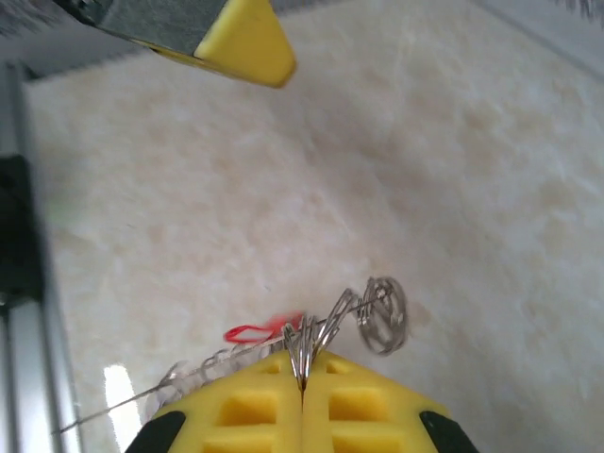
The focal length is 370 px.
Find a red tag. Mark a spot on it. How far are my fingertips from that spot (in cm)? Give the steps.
Where the fingertips would meet: at (304, 370), depth ≈ 9.3 cm
Red tag: at (246, 334), depth ≈ 31.9 cm
Forward = object depth − fingertip depth = 31.9 − 9.3 = 22.6 cm
Right of the fingertips ≈ -4.8 cm
Down from the fingertips ≈ 5.4 cm
Straight-line distance = √(forward² + right² + down²) = √(22.6² + (-4.8)² + 5.4²) = 23.7 cm
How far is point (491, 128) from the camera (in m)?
0.46
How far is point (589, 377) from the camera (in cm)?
29.6
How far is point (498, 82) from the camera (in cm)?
50.6
